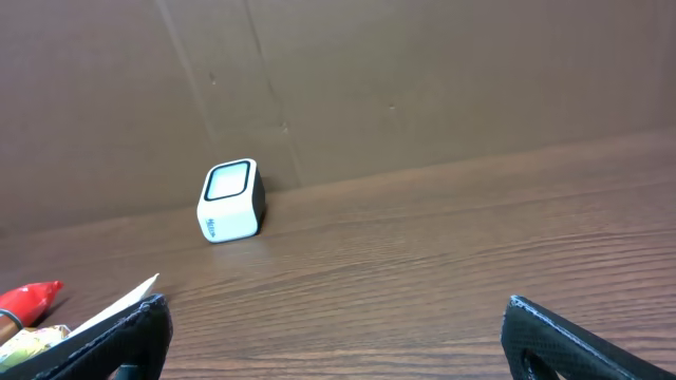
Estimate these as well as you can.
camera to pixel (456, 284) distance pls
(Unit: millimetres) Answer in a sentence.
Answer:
The camera is separated from pixel (456, 284) by 351 mm.
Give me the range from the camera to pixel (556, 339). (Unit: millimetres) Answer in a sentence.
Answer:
Looking through the camera, pixel (556, 339) is about 72 mm away.
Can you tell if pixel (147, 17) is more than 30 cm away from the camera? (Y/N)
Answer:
Y
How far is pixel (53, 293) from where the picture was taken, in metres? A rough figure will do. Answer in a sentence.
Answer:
Pixel (53, 293) sits 0.47 m from the camera.
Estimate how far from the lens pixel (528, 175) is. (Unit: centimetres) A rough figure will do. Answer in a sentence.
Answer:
The distance from the camera to pixel (528, 175) is 51 cm.
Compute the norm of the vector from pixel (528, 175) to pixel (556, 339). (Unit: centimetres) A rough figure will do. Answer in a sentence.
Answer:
The actual distance between pixel (528, 175) and pixel (556, 339) is close to 51 cm.
